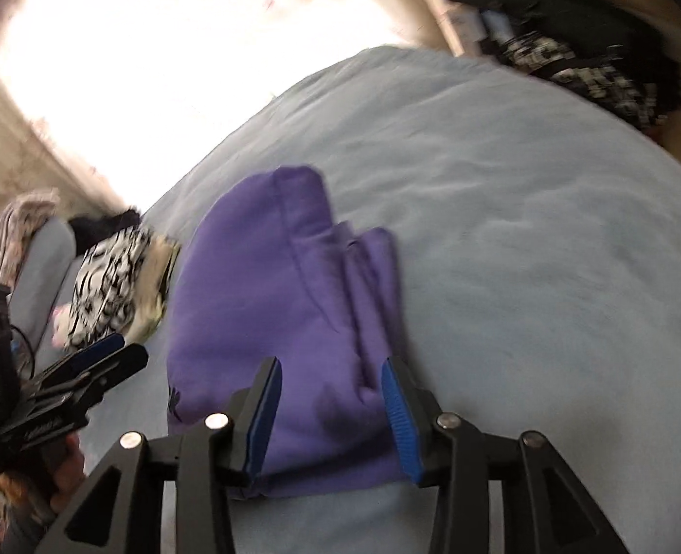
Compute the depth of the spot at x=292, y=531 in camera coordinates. 0.175 meters.
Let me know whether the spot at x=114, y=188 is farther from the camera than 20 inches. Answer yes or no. Yes.
